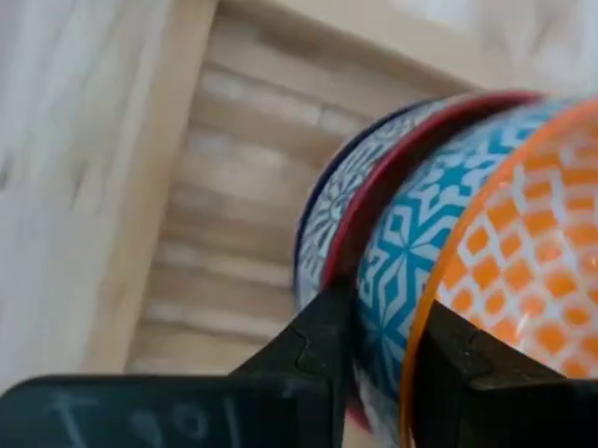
What depth does the camera see the orange bowl located at 564,249 at in millimeters? Just the number.

128

What's the distance to the red-rimmed bowl located at 359,197 from the camera position in millimeters? Just the number.

97

